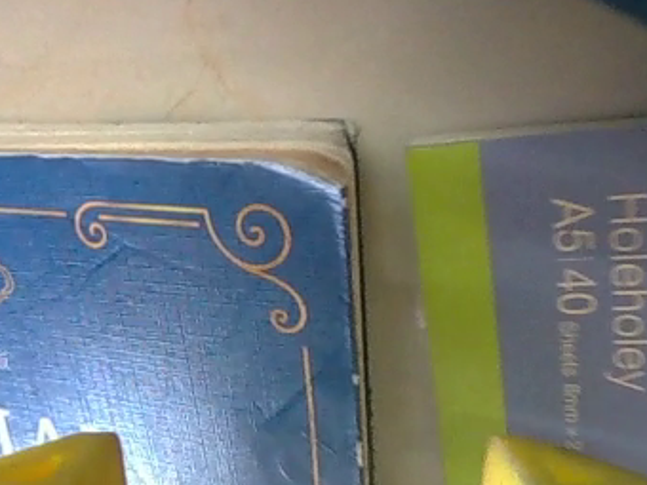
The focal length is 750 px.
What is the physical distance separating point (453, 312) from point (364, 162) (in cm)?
2.5

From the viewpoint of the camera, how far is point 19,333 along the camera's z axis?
0.12 metres

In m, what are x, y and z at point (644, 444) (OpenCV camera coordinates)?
(0.045, 0.028, 0.107)

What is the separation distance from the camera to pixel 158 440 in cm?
11.3

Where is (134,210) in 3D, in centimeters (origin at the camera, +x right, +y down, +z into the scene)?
(-2.5, -0.4, 9.7)

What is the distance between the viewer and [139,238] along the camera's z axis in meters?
0.10

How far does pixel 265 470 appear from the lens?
0.356ft

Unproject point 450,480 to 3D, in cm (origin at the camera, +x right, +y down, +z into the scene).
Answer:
(2.0, 3.7, 11.9)

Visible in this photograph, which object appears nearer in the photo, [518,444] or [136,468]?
[518,444]

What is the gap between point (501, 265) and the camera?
0.10m

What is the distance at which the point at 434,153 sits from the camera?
0.10 meters

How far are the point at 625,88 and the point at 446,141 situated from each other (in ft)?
0.07

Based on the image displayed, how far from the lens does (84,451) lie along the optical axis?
84 millimetres

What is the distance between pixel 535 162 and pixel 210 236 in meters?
0.04

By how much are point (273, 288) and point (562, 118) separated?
0.04m

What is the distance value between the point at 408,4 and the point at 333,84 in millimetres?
15

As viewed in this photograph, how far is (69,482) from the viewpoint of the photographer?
0.252 ft

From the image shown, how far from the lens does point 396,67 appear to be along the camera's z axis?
9.8 cm
